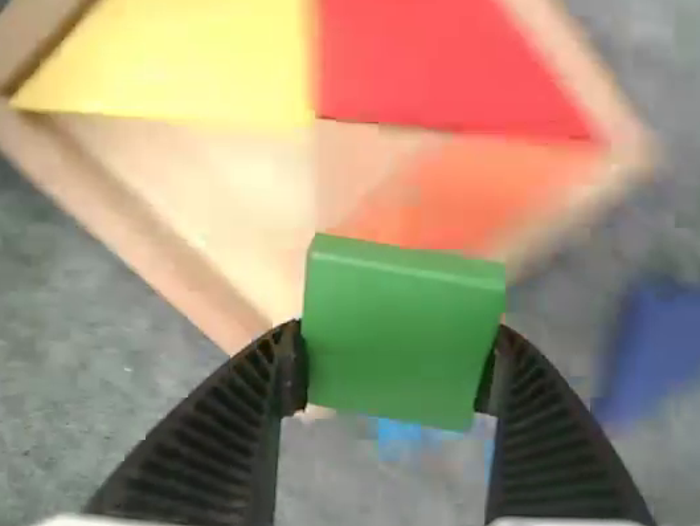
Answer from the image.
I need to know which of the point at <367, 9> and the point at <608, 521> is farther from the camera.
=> the point at <367, 9>
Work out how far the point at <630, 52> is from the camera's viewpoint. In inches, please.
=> 5.7 inches
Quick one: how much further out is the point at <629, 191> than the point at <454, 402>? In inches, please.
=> 1.1 inches
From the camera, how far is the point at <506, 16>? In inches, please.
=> 5.3 inches
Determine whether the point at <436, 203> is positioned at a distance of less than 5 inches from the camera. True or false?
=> false
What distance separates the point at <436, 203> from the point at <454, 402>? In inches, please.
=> 2.0 inches
